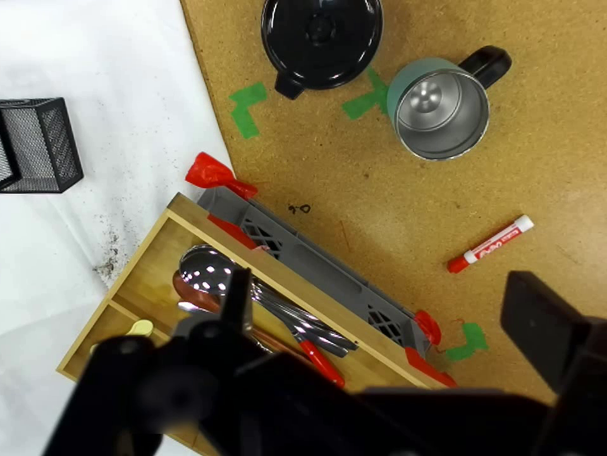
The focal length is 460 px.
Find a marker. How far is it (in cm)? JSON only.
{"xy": [492, 245], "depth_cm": 60.6}
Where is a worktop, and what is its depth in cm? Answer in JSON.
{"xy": [591, 152], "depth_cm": 55.9}
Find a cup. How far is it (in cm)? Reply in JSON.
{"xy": [439, 110], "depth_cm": 54.4}
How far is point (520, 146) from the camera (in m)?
0.56
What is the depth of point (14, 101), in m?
0.60
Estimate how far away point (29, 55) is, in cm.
58.1
